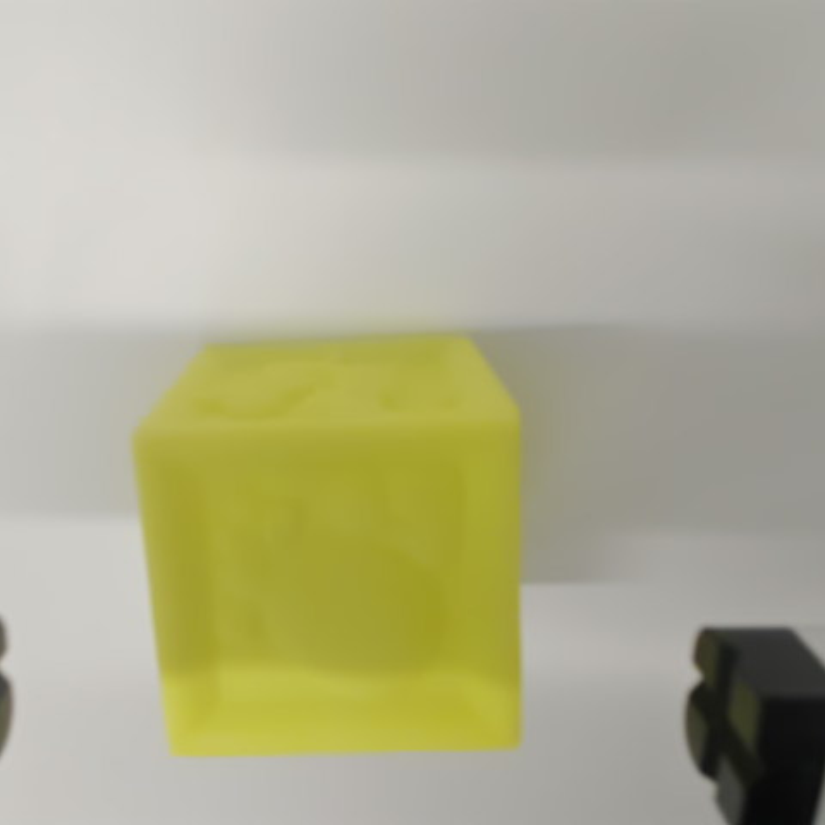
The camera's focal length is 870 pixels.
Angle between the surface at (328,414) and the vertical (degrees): 4°
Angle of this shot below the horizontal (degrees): 74°
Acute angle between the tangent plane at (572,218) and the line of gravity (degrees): 90°
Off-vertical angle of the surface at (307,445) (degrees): 84°
